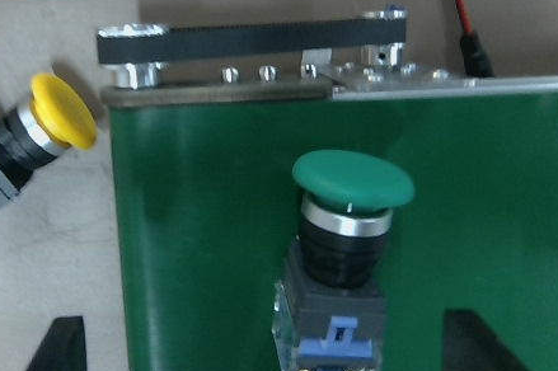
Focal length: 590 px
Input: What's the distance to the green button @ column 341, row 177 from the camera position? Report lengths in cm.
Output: around 19.4 centimeters
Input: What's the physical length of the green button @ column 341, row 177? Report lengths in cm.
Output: around 3.9 centimeters
